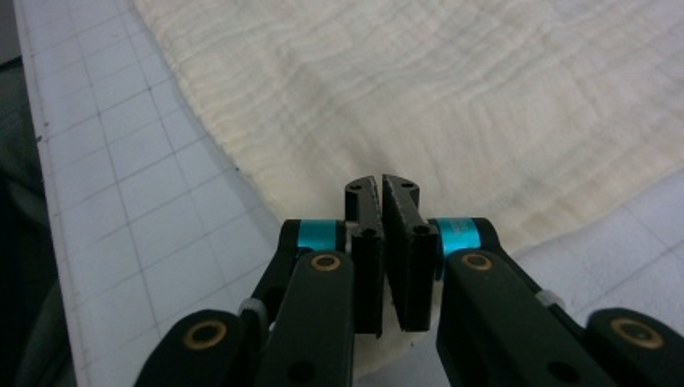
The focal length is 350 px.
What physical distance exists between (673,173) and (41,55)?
266mm

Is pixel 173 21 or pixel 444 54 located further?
pixel 173 21

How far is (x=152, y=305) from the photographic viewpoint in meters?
0.110

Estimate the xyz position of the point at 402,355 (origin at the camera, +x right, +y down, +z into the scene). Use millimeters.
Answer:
(16, 42, 91)

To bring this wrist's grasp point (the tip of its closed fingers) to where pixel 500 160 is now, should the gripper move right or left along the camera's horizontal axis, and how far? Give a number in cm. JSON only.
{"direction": "right", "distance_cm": 4.4}

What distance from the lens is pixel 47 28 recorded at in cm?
18.0

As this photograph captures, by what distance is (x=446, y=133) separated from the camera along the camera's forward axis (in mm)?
124

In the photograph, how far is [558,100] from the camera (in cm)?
12.4

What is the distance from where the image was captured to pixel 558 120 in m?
0.121

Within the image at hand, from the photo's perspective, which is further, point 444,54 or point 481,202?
point 444,54

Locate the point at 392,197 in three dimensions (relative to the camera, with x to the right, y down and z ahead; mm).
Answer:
(13, 1, 88)

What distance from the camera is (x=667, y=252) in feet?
0.324

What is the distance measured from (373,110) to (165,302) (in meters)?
0.097

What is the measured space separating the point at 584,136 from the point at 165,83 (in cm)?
16.5

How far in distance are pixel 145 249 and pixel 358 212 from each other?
81 mm

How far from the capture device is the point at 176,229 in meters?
0.121

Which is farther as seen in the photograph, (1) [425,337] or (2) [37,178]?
(2) [37,178]

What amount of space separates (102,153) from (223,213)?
0.205 feet

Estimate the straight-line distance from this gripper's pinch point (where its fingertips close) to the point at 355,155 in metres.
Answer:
0.024

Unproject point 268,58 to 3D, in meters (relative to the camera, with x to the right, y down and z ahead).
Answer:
(-0.031, -0.058, 0.150)

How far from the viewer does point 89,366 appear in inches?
4.13

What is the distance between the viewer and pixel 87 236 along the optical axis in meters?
0.125

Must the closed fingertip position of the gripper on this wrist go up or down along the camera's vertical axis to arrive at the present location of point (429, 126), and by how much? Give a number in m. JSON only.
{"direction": "up", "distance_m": 0.030}

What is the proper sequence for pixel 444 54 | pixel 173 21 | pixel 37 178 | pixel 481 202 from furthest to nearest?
1. pixel 37 178
2. pixel 173 21
3. pixel 444 54
4. pixel 481 202

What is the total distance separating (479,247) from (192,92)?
12.9 centimetres

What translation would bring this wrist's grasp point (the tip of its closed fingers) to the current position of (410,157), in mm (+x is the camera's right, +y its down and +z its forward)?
(15, -19, 9)

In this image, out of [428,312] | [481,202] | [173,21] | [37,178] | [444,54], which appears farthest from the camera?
[37,178]
